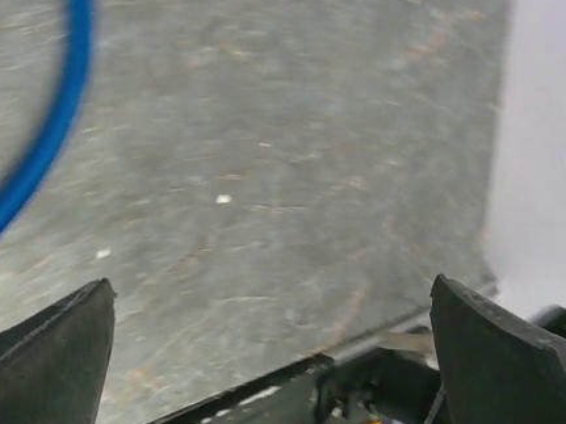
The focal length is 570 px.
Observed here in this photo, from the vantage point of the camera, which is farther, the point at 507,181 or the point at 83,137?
the point at 507,181

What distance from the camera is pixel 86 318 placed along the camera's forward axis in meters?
0.124

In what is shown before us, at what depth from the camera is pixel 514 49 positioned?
0.729m

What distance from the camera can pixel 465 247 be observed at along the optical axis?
0.715 m

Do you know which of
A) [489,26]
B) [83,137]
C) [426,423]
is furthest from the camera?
[489,26]

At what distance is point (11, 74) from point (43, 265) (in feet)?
0.337

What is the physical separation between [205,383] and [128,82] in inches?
8.73

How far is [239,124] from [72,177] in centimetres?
12.9

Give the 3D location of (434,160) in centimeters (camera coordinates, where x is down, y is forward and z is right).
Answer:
(-5.5, 61.8, 16.3)

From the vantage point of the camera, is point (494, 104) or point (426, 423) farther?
point (494, 104)

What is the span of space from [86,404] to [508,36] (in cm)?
72.2

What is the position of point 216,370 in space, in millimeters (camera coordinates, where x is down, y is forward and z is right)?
(119, 422, -50)

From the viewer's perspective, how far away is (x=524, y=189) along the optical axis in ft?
2.496

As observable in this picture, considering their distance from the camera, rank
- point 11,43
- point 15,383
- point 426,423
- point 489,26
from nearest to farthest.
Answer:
point 15,383 → point 11,43 → point 426,423 → point 489,26

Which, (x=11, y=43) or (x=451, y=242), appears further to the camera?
(x=451, y=242)

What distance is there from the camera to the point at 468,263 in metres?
0.728

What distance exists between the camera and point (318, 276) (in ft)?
1.637

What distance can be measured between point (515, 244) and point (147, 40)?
0.612 metres

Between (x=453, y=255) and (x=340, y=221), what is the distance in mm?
244

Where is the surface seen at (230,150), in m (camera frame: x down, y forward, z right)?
(-0.043, 0.401, -0.037)

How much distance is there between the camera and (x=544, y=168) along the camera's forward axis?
2.430ft

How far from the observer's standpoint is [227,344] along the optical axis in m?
0.427

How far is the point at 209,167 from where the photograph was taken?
0.388 m
